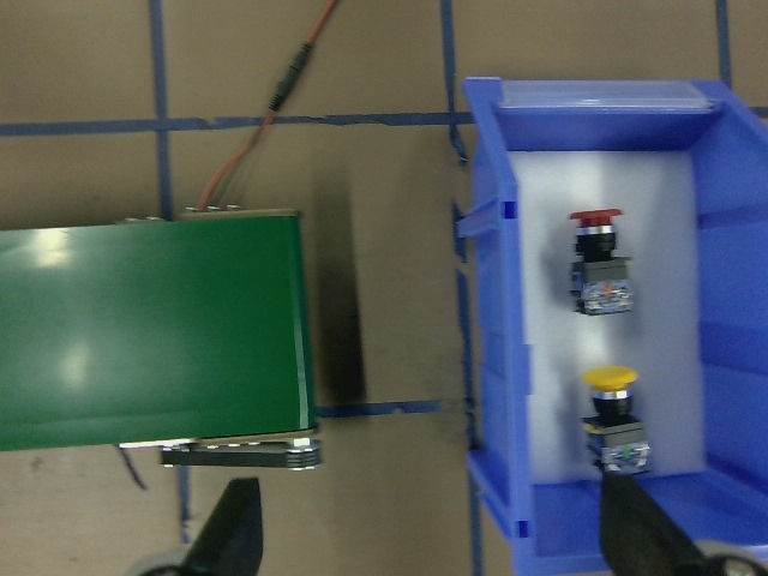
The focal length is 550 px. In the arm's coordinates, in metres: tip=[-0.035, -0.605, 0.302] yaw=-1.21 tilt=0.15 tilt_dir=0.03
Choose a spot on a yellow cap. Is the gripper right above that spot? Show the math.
Yellow cap: at (606, 378)
Where the gripper would land: (385, 375)
Offset right in the image ≈ 0.162 m
Offset up in the image ≈ 0.001 m
Image right, in the arm's axes = (cos(yaw), sin(yaw)) = (cos(-1.21), sin(-1.21)) = (0.353, -0.936)
Image up, in the arm's axes = (-sin(yaw), cos(yaw)) = (0.936, 0.353)
Move = offset right × image right + offset up × image up = 0.162 × (0.353, -0.936) + 0.001 × (0.936, 0.353) = (0.058, -0.151) m
Target = tip + move = (-0.035, -0.605) + (0.058, -0.151) = (0.023, -0.756) m
Length of the move = √(0.058² + (-0.151)²) = 0.162 m
Lined up (within 0.02 m)? 0.162 ≥ 0.02, so no
